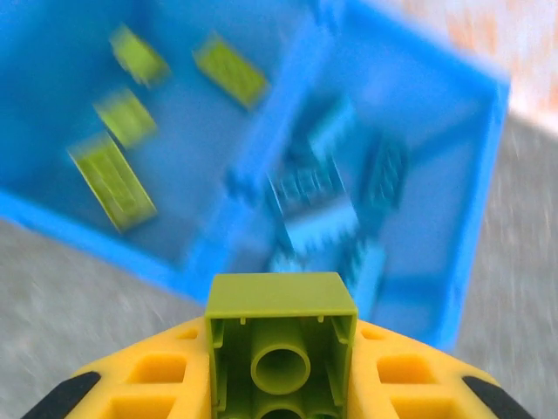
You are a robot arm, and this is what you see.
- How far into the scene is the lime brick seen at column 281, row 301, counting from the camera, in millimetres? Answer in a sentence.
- The lime brick seen at column 281, row 301 appears at a camera distance of 70 mm.
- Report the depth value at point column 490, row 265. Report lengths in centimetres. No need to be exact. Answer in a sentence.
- From where the picture was taken, point column 490, row 265 is about 36 cm away.
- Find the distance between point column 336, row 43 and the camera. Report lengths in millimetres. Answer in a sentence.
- Measured from the camera, point column 336, row 43 is 273 mm away.
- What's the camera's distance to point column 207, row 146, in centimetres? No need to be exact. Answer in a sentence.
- The estimated depth of point column 207, row 146 from the camera is 30 cm.
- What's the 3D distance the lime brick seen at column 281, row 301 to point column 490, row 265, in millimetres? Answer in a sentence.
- Measured point to point, the lime brick seen at column 281, row 301 and point column 490, row 265 are 366 mm apart.
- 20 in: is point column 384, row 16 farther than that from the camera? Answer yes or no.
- No
